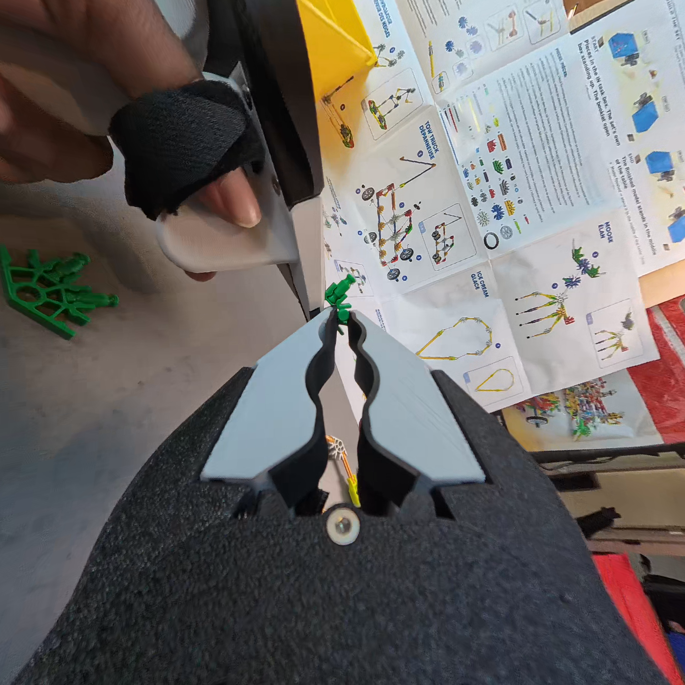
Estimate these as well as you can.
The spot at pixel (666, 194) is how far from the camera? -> about 13.0 in
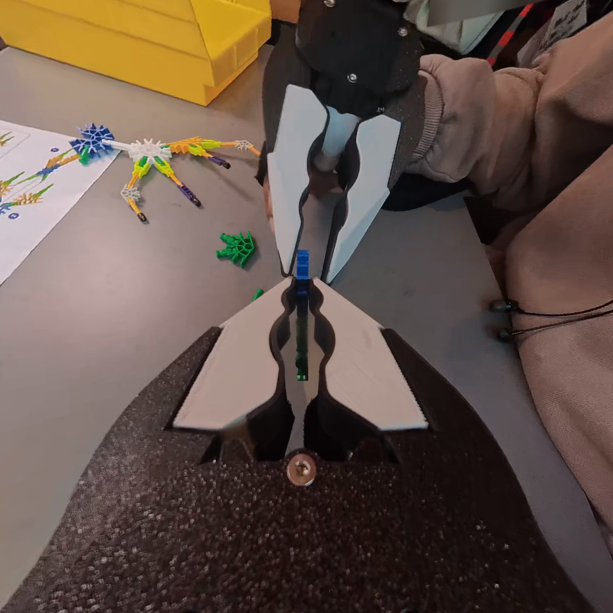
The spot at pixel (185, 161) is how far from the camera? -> about 10.6 in
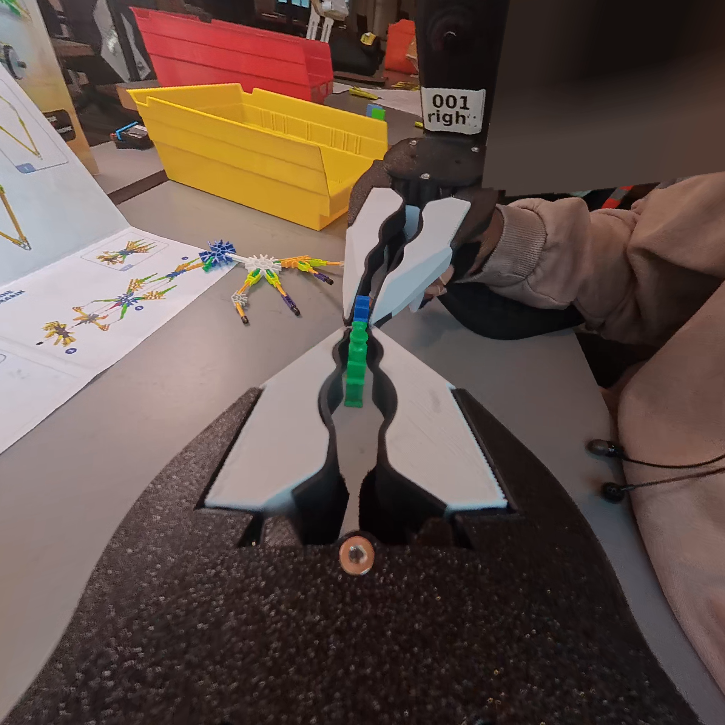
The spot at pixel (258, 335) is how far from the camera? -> about 10.7 in
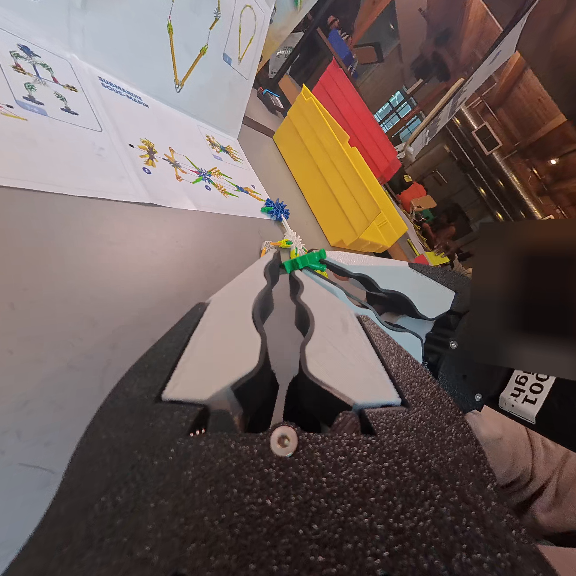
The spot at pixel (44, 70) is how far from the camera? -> about 7.0 in
